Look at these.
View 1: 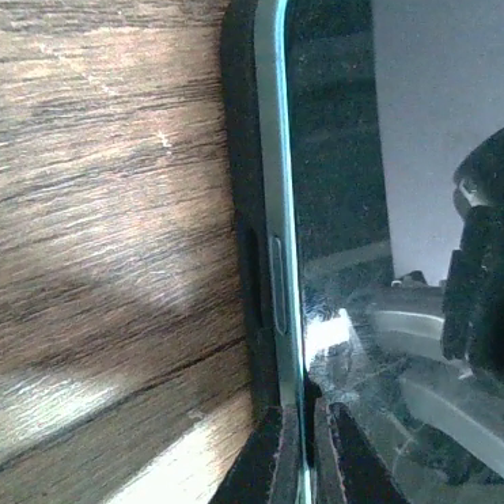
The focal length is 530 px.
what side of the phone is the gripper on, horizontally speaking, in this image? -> Left
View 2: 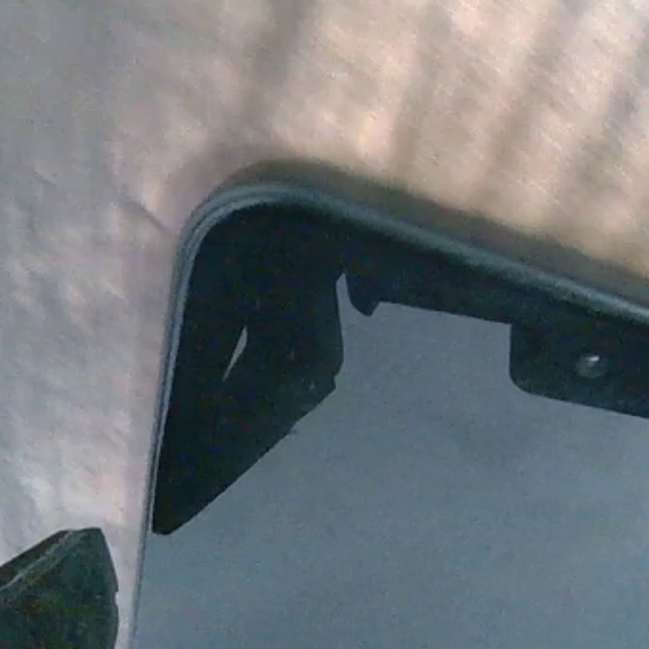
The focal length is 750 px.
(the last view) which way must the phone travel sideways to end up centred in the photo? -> Left
